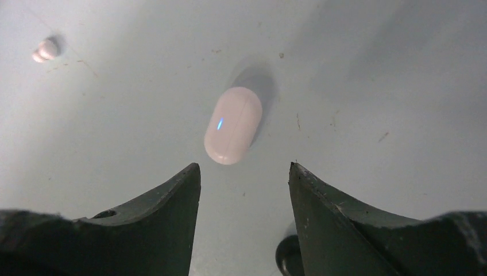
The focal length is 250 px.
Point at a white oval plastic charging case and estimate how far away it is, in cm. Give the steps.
Position in the image: (237, 112)
Edges: (218, 162), (247, 88)
Apparent size = √((247 − 218)² + (162 − 88)²) = 79 px
Real size ≈ 7.0 cm
Distance = focal length × real size / apparent size = 250 × 7.0 / 79 = 22.2 cm
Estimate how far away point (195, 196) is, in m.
0.123
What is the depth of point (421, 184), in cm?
19.0
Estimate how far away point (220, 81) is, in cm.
22.3
